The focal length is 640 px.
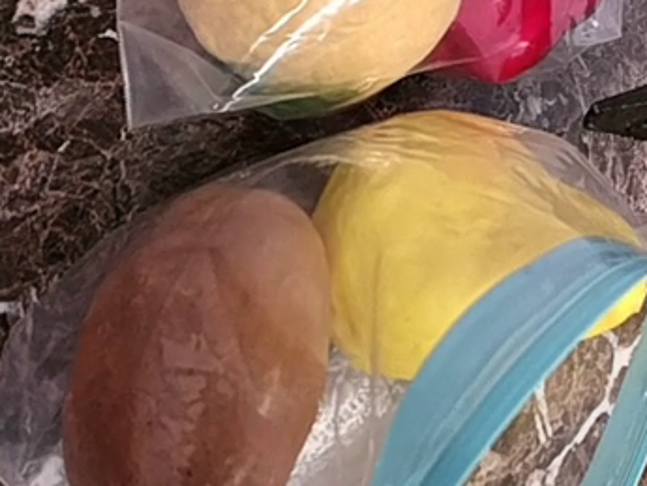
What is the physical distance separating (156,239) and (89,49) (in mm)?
68

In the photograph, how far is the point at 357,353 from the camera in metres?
0.160

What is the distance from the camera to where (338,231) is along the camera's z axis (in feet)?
0.523

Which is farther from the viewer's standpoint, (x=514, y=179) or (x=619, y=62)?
(x=619, y=62)

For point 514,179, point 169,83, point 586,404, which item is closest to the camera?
point 514,179

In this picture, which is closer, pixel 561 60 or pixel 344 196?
pixel 344 196

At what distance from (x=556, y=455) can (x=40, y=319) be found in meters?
0.218

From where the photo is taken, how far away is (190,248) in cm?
13.2

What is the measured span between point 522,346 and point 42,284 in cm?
12.3

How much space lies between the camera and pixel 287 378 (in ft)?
0.412

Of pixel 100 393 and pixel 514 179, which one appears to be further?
pixel 514 179

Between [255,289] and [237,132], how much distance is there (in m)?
0.076

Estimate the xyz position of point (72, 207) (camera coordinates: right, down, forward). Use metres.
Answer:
(-0.067, -0.010, 0.164)

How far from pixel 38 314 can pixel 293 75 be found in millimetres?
89

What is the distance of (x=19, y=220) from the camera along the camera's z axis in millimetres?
156

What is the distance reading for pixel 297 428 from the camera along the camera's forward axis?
0.125 meters

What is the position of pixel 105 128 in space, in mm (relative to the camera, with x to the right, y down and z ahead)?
(-60, -32, 170)

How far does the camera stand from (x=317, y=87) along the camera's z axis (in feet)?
0.502

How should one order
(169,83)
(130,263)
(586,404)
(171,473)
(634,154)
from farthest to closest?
(634,154)
(586,404)
(169,83)
(130,263)
(171,473)

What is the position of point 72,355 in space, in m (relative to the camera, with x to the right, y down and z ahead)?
(-0.067, 0.029, 0.160)

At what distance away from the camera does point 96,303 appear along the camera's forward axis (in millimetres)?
132

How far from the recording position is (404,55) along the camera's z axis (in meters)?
0.152

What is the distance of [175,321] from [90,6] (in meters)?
0.103
